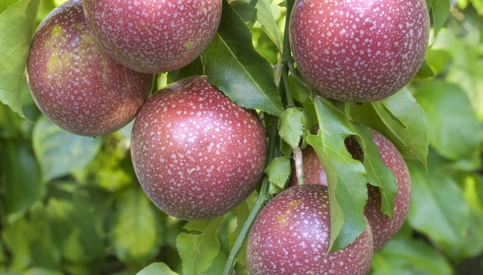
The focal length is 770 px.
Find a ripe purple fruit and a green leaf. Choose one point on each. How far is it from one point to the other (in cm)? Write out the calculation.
Ripe purple fruit: at (196, 150), depth ≈ 31.0 cm
Green leaf: at (340, 175), depth ≈ 29.4 cm
Offset across the image ≈ 5.6 cm
Depth offset = 31.0 − 29.4 = 1.6 cm
Distance = √(offset across the image² + depth offset²) = √(5.6² + 1.6²) = 5.8 cm
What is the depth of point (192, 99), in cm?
32.1
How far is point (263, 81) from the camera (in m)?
0.326
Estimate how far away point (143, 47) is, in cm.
29.6
